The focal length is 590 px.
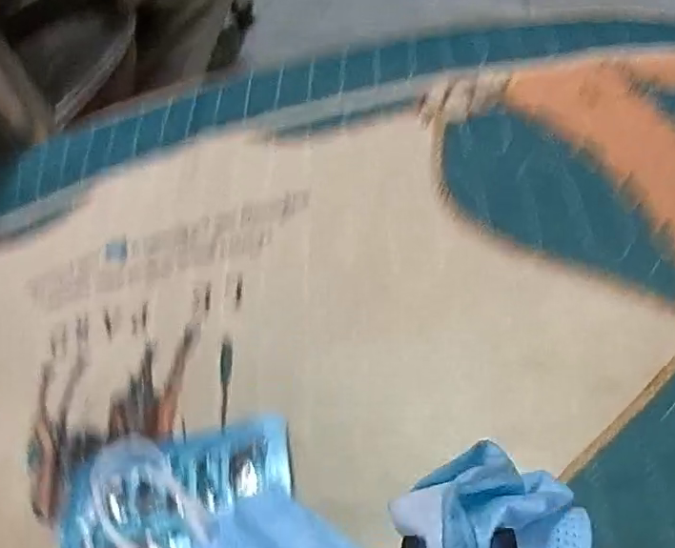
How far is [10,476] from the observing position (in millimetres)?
233

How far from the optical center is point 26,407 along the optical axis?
252 millimetres

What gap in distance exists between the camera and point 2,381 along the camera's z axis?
0.27m

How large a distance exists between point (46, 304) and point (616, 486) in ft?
0.92

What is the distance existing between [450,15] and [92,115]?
0.50 metres

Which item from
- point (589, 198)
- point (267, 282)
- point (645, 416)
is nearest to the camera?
point (645, 416)

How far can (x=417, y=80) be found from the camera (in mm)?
296

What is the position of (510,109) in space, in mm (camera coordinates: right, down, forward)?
(78, -82, 266)

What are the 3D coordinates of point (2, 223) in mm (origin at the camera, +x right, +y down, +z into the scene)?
(-223, -45, 345)

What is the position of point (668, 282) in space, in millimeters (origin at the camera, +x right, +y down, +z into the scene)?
(120, -1, 192)

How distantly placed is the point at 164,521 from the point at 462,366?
11.9 cm

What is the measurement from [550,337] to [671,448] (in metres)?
0.06

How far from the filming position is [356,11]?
2.677 ft

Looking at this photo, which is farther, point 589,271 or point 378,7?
point 378,7

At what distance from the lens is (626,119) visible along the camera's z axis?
0.24 metres

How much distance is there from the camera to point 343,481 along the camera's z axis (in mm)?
186

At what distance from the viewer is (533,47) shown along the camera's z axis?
289mm

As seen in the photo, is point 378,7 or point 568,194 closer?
point 568,194

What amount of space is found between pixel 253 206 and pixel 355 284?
74 mm

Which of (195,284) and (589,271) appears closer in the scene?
(589,271)

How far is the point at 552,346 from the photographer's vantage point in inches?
7.58

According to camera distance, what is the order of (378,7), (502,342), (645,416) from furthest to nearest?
(378,7) > (502,342) > (645,416)

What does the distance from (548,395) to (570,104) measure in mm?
150
